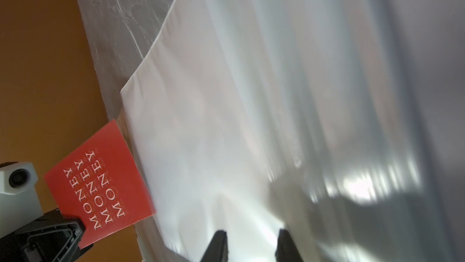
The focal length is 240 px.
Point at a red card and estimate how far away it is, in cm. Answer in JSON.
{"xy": [95, 182], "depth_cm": 25.9}
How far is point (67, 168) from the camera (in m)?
0.27
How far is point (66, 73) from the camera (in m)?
0.56
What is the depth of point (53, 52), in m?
0.55
